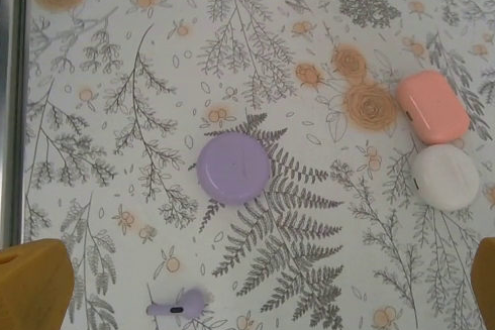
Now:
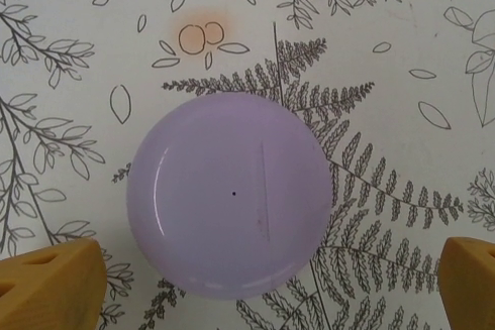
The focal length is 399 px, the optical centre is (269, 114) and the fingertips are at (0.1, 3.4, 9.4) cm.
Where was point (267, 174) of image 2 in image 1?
[245, 159]
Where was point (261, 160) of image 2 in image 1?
[243, 155]
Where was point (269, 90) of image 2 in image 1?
[245, 133]
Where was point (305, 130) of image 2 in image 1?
[260, 146]
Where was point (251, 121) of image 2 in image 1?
[238, 142]
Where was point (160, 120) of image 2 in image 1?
[205, 145]
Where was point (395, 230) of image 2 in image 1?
[299, 185]
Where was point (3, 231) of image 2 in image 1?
[149, 189]
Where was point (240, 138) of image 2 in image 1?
[235, 147]
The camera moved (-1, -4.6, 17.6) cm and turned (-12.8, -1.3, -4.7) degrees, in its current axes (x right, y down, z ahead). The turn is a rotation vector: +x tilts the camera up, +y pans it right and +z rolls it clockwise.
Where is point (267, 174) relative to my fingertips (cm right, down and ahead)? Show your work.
Same point in image 1: (245, 159)
Lens distortion: small
Without the rotation = (245, 159) rotated by (12.8, 1.3, 4.7) degrees = (254, 68)
Shift in y = 68 − 174 = -106 px
Pixels from centre = 68 − 114 = -46 px
Depth = (focal length × move down − pixels from centre × move ahead) ÷ shift = (399 × (-4.6) − (-46) × 17.6) ÷ (-106) = (-1835.4 − (-809.6)) ÷ (-106) = -1025.8 ÷ (-106) = 9.7 cm
Right of the camera = (x − centre x) × depth ÷ focal length = (267 − 269) × 9.7 ÷ 399 = 0.0 cm
Down from the camera = (y − centre y) × depth ÷ focal length = (174 − 114) × 9.7 ÷ 399 = 1.5 cm
From the fingertips = (right, down, depth) − fingertips = (0.0, 1.5, 9.7) − (0.1, 3.4, 9.4) = (-0.1, -1.9, 0.3) cm
Between the fingers? maybe
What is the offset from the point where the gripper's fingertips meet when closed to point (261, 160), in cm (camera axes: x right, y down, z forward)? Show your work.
Same point in image 1: (243, 155)
Lens distortion: small
Without the rotation = (243, 155) rotated by (12.8, 1.3, 4.7) degrees = (252, 64)
Shift in y = 64 − 160 = -96 px
Pixels from centre = 64 − 114 = -50 px
Depth = (focal length × move down − pixels from centre × move ahead) ÷ shift = (399 × (-4.6) − (-50) × 17.6) ÷ (-96) = (-1835.4 − (-880)) ÷ (-96) = -955.4 ÷ (-96) = 10.0 cm
Right of the camera = (x − centre x) × depth ÷ focal length = (261 − 269) × 10.0 ÷ 399 = -0.2 cm
Down from the camera = (y − centre y) × depth ÷ focal length = (160 − 114) × 10.0 ÷ 399 = 1.2 cm
From the fingertips = (right, down, depth) − fingertips = (-0.2, 1.2, 10.0) − (0.1, 3.4, 9.4) = (-0.3, -2.2, 0.6) cm
Between the fingers? no
